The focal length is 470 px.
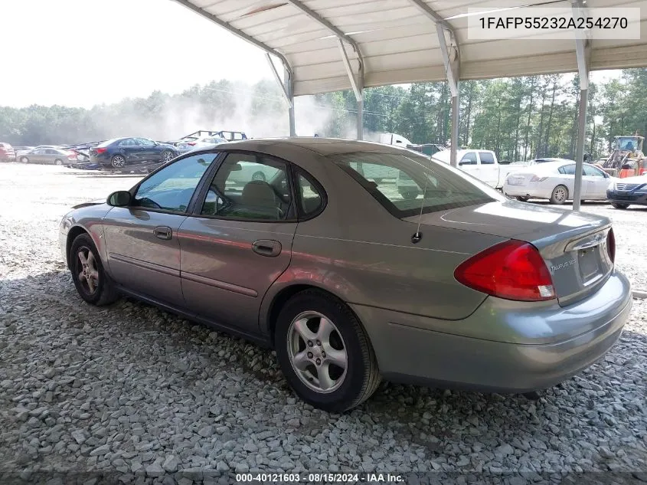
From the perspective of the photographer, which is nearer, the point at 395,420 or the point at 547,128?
the point at 395,420

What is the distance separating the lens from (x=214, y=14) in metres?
9.05

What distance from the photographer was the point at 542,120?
30078mm

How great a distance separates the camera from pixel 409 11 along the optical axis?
8.02 meters

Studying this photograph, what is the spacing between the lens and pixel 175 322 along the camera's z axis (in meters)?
3.94

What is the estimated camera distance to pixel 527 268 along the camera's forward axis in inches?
80.2

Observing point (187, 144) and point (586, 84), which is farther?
point (187, 144)

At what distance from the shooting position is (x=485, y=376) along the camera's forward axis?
208cm

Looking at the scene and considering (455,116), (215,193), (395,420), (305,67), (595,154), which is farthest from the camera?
(595,154)

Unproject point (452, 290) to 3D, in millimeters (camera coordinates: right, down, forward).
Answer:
(564, 208, 2080)

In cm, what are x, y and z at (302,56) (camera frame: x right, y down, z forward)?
(-46, -417, 1063)

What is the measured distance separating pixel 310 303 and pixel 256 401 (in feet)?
2.29

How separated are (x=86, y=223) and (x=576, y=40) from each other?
6889 mm

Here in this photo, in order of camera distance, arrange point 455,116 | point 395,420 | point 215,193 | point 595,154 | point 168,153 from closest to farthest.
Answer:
1. point 395,420
2. point 215,193
3. point 455,116
4. point 168,153
5. point 595,154

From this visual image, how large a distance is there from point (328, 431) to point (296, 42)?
9242 millimetres

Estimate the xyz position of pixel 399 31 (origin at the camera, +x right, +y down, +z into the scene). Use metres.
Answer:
(1.39, -3.89, 8.73)

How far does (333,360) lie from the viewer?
8.22 feet

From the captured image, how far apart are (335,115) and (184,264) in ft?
86.3

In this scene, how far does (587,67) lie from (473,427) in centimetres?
664

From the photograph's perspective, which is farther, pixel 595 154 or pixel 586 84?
pixel 595 154

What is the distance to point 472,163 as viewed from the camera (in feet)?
54.7

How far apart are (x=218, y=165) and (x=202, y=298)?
90cm

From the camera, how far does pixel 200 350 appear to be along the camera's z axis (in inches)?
134
